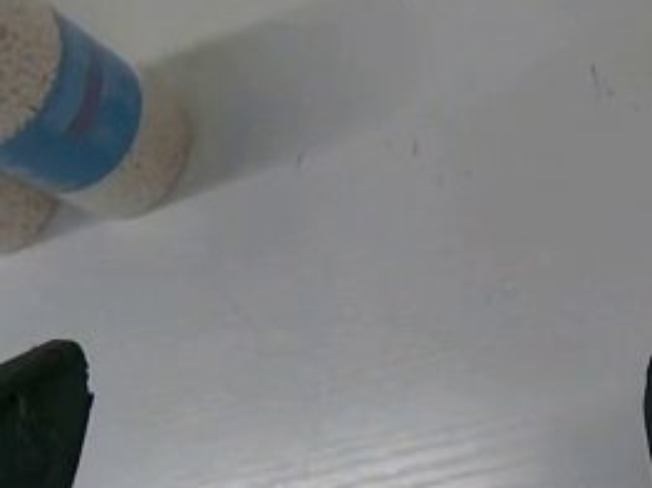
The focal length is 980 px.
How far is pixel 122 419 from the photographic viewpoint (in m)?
0.383

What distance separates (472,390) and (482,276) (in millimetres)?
40

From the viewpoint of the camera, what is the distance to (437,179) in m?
0.359

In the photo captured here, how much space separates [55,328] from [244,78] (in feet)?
0.417

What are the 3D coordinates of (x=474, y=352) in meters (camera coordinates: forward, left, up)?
(0.339, -0.053, -0.038)

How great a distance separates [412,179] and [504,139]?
0.037 metres

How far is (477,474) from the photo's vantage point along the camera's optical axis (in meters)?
0.330

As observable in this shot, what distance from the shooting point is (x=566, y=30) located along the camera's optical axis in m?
0.354

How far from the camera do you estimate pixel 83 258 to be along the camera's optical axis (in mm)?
407

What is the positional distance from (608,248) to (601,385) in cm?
4.7

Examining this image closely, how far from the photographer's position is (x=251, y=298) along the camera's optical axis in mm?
376

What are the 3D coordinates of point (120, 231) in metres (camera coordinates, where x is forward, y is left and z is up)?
(0.403, 0.083, 0.005)

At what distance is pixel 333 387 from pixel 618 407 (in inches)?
4.00

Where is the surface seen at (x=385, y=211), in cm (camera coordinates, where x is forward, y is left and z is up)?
(36.3, -2.3, 1.2)

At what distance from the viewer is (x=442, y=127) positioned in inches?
14.29

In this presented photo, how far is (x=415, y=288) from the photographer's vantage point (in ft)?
1.156

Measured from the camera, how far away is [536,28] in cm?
35.8
